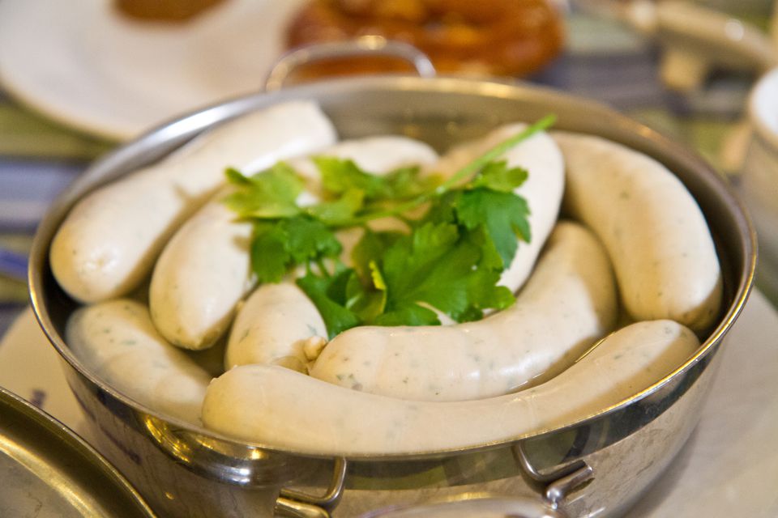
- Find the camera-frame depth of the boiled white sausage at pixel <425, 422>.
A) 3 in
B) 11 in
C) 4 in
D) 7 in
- B) 11 in
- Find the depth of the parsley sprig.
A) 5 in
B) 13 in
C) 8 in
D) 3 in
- B) 13 in
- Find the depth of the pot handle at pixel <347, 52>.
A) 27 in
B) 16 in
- B) 16 in
